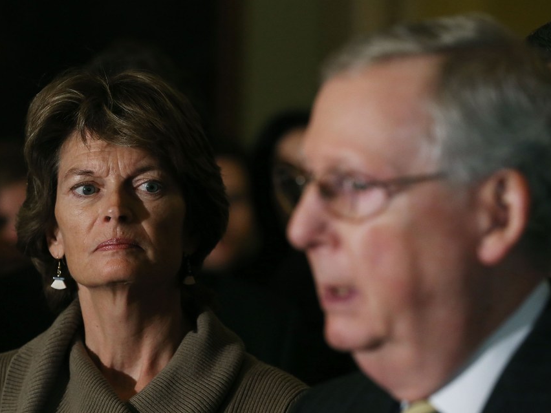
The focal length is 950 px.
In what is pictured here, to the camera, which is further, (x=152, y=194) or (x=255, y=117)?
(x=255, y=117)

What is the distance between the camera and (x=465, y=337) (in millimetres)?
2001

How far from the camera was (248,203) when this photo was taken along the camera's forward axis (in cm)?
597

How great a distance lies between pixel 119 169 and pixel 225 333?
2.33 feet

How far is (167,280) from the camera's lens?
3206 millimetres

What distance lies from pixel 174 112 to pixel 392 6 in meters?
4.93

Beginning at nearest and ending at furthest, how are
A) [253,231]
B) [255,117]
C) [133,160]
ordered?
[133,160] < [253,231] < [255,117]

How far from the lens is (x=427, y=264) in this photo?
1.97 meters

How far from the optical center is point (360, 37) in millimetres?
2211

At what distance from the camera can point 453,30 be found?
206 cm

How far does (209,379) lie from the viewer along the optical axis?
314cm

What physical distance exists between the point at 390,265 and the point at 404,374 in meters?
0.25

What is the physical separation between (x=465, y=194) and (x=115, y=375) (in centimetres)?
166

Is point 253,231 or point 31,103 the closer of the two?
point 31,103

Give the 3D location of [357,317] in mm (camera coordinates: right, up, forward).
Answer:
(175, -234, 2011)

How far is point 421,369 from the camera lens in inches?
79.3

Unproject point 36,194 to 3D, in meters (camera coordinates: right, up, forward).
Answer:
(-0.83, 0.04, 3.32)

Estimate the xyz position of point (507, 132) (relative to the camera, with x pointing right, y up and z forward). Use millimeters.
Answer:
(480, 153, 1963)

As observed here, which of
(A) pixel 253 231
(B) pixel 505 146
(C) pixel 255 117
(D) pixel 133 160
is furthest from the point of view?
(C) pixel 255 117

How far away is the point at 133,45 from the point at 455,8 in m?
2.60

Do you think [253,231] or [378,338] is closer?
[378,338]

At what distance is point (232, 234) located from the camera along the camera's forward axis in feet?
18.8

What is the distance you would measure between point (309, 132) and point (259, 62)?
22.3 feet
